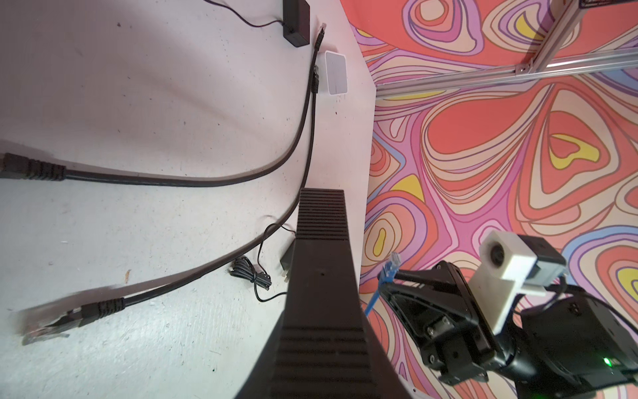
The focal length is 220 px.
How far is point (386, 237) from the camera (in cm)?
78.1
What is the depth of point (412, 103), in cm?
79.7
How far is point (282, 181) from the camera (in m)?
0.338
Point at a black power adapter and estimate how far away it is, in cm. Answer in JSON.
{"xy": [295, 35], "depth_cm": 31.2}
